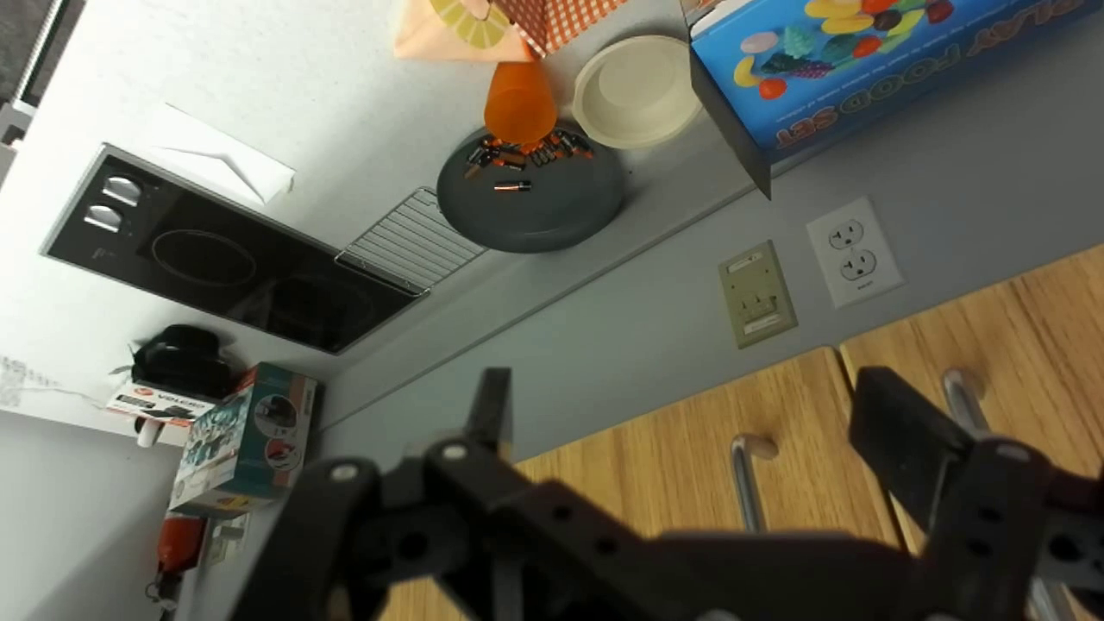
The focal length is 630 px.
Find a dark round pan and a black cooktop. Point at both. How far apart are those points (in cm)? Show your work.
Dark round pan: at (538, 221), depth: about 91.9 cm
Black cooktop: at (147, 231), depth: about 93.2 cm
Difference in the image plane: about 57.5 cm
Depth difference = 93.2 - 91.9 = 1.3 cm
Straight-line distance = sqrt(difference in the image plane^2 + depth difference^2) = sqrt(57.5^2 + 1.3^2) = 57.5 cm
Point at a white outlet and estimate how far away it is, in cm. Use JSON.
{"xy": [860, 270], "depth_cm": 64.9}
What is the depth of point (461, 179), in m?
0.859
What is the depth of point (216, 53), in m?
0.694
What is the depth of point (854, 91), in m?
0.573
